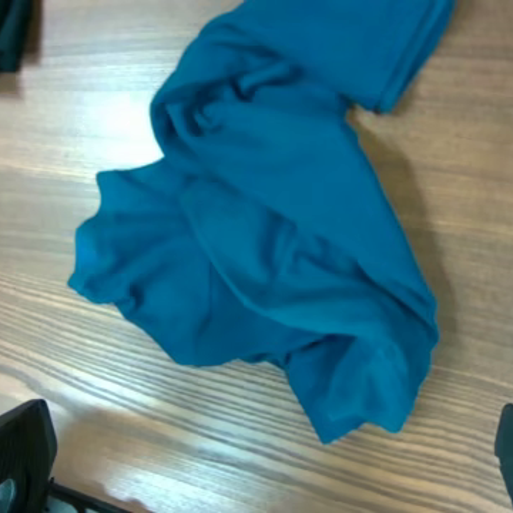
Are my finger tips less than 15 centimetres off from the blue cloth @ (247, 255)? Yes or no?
No.
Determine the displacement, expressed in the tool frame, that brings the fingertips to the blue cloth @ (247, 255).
Left by 3.7 centimetres, then down by 10.6 centimetres, then forward by 31.5 centimetres.
